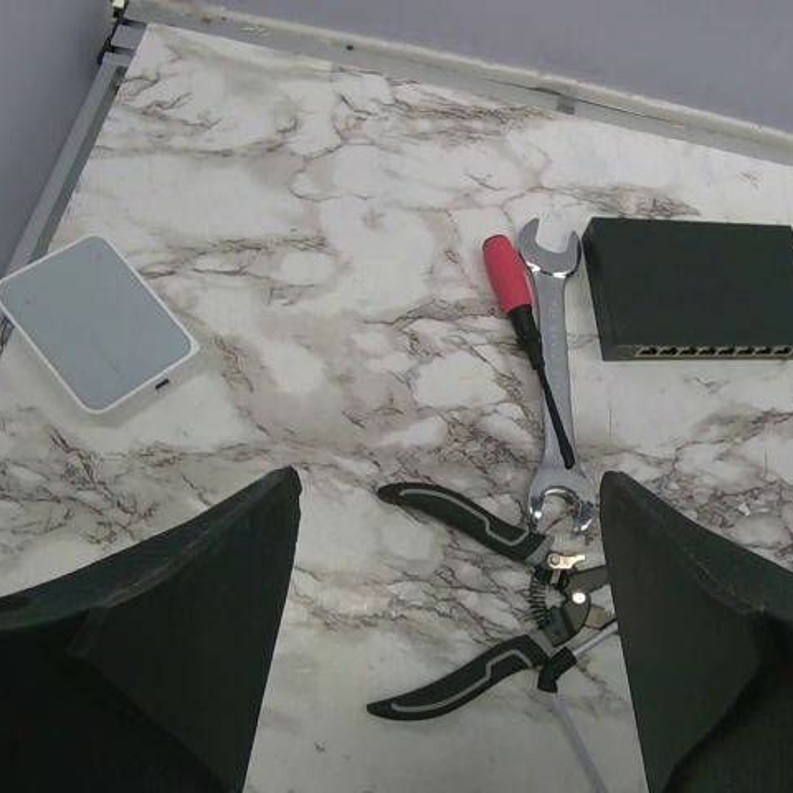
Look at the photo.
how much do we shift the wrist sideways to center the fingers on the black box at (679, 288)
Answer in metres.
0.145 metres right
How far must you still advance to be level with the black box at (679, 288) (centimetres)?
approx. 26.2 centimetres
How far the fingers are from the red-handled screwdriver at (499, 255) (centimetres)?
approx. 31.2 centimetres
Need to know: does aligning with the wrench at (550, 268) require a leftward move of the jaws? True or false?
false
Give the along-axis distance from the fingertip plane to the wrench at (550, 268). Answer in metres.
approx. 0.280 metres
